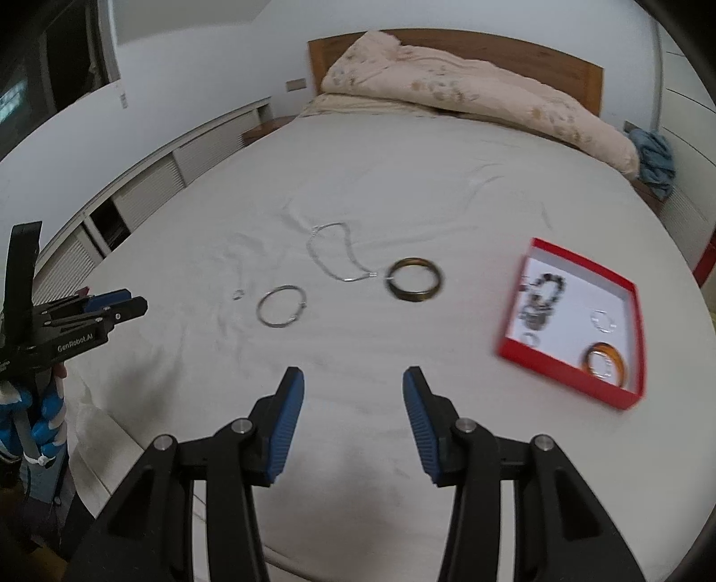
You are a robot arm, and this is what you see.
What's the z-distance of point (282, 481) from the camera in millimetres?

Estimated at 209 mm.

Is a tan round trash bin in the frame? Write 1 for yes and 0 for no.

0

